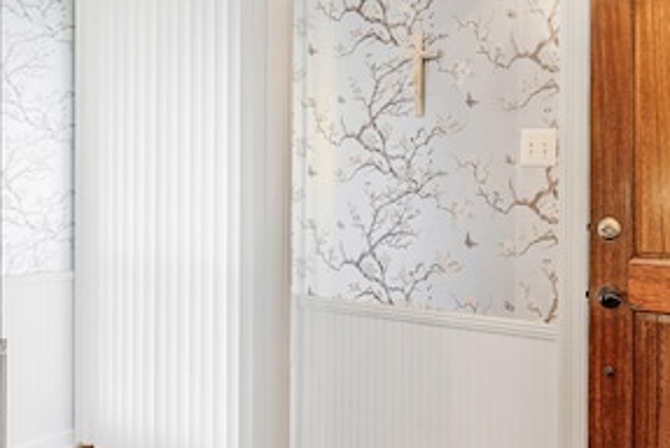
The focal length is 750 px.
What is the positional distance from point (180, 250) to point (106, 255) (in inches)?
20.1

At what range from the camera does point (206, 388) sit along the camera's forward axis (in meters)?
3.14

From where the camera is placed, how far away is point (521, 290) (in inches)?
88.4

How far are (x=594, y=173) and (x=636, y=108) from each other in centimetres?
22

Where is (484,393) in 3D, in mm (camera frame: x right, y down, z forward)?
(473, 527, 2318)

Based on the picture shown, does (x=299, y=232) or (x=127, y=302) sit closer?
(x=299, y=232)

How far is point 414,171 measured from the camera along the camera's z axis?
98.3 inches

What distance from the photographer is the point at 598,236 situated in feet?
6.75

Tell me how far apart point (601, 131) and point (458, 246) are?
60 cm

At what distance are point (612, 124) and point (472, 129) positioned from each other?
0.47 meters

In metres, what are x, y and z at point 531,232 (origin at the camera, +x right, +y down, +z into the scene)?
(0.60, 0.02, 2.21)

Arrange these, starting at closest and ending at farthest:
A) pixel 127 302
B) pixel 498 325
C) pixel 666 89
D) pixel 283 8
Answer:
1. pixel 666 89
2. pixel 498 325
3. pixel 283 8
4. pixel 127 302

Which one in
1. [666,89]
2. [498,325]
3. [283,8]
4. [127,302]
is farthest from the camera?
[127,302]

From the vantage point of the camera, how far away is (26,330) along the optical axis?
3.56m

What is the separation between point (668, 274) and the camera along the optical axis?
6.35 feet

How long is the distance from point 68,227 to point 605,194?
2600 mm

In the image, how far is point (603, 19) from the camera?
2013mm

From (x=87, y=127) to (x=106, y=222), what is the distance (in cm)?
45

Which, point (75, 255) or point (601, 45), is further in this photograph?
point (75, 255)

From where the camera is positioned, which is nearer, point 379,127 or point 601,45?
point 601,45

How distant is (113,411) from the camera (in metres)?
3.55

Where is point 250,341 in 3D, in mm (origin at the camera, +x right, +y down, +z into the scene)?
(-302, 441, 2916)

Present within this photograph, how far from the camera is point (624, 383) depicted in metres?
2.04
